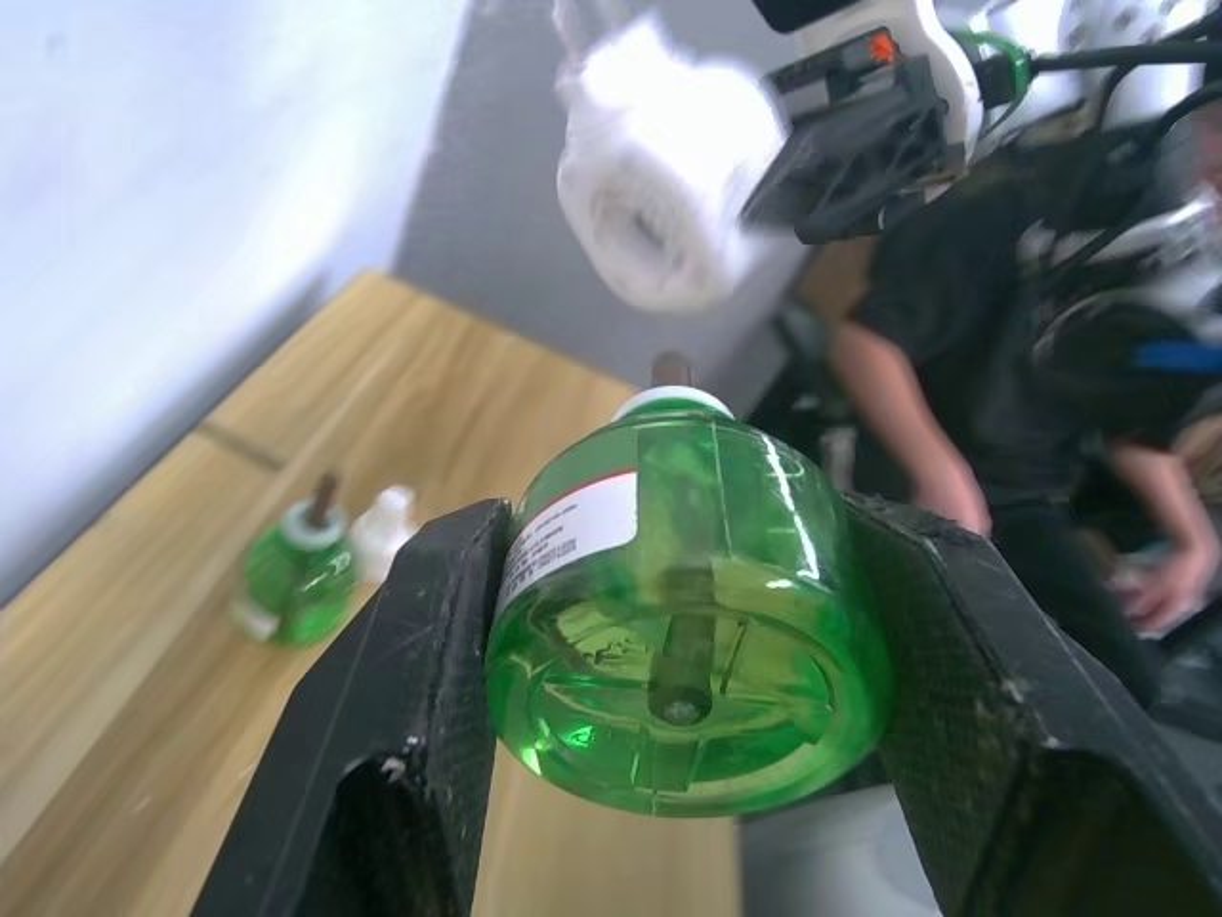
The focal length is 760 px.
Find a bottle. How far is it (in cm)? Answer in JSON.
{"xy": [684, 663], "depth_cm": 7.5}
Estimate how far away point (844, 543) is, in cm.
8.3
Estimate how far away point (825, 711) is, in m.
0.077
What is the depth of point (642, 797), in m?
0.090
